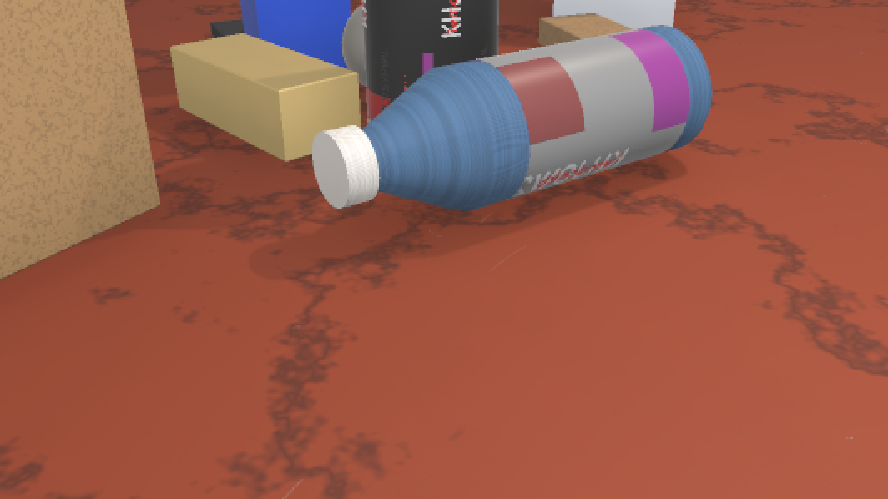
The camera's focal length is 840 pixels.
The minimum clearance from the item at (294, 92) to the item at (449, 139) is 6 centimetres.
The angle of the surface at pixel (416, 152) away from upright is 18°.
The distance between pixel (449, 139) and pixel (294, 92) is 11 centimetres.
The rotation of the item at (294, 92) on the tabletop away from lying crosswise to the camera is 48°.
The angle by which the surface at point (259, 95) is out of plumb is 0°.
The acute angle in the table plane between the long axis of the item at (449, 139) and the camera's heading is 56°.
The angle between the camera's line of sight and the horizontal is 28°.
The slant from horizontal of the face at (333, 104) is 90°.
